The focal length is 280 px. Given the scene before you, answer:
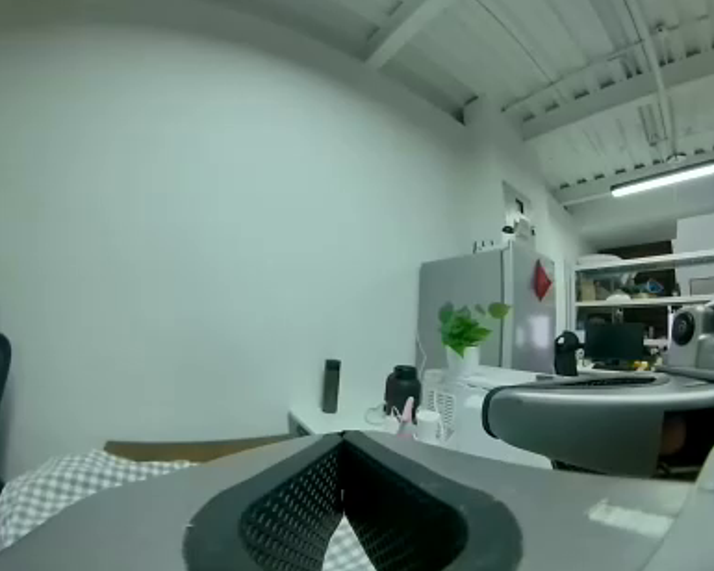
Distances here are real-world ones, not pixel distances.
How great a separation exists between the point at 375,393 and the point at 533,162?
2.328m

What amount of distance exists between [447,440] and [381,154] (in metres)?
1.371

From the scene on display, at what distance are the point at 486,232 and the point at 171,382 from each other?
1893 mm

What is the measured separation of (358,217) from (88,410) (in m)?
1.380

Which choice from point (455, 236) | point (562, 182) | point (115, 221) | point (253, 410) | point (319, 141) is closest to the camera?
point (115, 221)

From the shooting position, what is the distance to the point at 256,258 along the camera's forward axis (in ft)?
3.449

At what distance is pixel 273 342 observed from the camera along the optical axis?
106.7 centimetres

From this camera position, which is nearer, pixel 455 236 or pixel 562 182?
pixel 455 236

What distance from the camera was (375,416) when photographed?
1081 millimetres

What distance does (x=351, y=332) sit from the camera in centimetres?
127.1

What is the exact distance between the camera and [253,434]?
3.241 ft

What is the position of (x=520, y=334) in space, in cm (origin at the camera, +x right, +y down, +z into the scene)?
(68.5, 20.4, 109.0)

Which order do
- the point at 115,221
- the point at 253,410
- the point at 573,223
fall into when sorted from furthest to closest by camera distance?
1. the point at 573,223
2. the point at 253,410
3. the point at 115,221

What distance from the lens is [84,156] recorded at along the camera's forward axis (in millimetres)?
691

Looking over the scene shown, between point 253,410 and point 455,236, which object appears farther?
point 455,236

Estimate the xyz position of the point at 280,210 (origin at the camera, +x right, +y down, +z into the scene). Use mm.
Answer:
(-316, -318, 1118)

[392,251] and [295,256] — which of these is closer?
[295,256]

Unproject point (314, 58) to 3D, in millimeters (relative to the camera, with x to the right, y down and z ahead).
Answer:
(-207, -1247, 1266)

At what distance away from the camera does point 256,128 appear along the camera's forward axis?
107.5cm

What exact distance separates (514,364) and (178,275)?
134.4 cm

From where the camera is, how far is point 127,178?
78.6cm

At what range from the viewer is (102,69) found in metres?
0.699

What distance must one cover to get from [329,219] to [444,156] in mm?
1056
